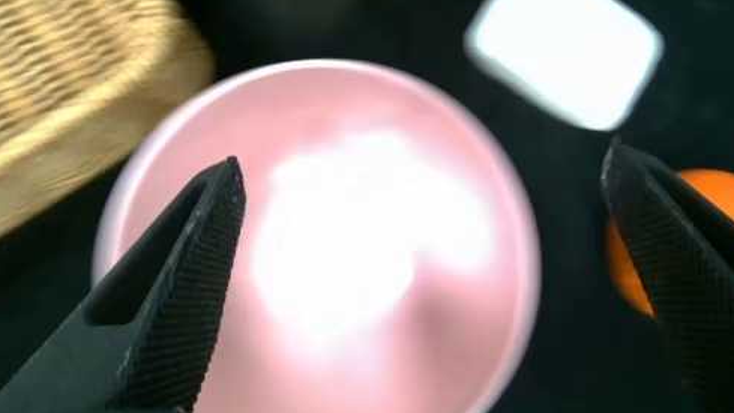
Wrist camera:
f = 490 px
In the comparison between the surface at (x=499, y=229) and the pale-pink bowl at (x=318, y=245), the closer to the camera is the surface at (x=499, y=229).
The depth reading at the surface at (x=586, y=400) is 25.0 cm.
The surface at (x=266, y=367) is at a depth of 20.6 cm.
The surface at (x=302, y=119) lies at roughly 19.6 cm from the camera.
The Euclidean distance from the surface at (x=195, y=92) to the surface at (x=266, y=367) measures 12.8 cm.
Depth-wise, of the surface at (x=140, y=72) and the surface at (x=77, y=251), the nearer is the surface at (x=140, y=72).
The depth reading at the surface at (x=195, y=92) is 22.8 cm.
